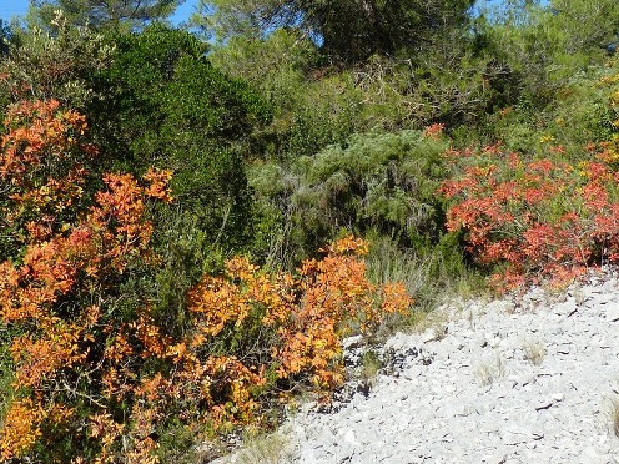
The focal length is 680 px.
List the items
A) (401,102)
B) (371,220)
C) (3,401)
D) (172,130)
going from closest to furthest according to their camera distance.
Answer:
(3,401) → (172,130) → (371,220) → (401,102)

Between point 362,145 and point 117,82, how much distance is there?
2336 mm

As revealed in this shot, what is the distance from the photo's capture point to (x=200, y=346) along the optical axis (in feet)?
14.2

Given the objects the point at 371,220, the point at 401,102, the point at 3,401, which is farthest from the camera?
the point at 401,102

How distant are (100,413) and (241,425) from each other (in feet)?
2.72

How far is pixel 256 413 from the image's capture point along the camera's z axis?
417cm

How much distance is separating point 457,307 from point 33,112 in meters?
3.47

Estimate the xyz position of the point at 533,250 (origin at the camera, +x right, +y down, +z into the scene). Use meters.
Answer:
(1.67, 0.13, 5.39)

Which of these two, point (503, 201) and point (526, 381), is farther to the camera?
point (503, 201)

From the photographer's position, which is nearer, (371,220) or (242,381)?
(242,381)

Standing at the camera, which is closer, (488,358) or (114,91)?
(488,358)

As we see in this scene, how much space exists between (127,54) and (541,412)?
4185 millimetres

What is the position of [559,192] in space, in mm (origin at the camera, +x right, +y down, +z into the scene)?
(1973, -325, 5704)

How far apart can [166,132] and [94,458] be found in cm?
257

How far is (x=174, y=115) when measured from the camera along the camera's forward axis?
5.41 metres

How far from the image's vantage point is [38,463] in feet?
12.7

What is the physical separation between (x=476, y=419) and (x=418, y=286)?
80.3 inches

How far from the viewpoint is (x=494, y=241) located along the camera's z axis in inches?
231

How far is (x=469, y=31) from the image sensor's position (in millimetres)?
9457

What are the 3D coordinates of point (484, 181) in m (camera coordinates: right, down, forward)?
(1.48, -0.44, 6.05)

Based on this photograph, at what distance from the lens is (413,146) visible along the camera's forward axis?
6.51 m

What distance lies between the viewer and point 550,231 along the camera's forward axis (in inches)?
211

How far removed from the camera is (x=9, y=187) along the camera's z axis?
459cm
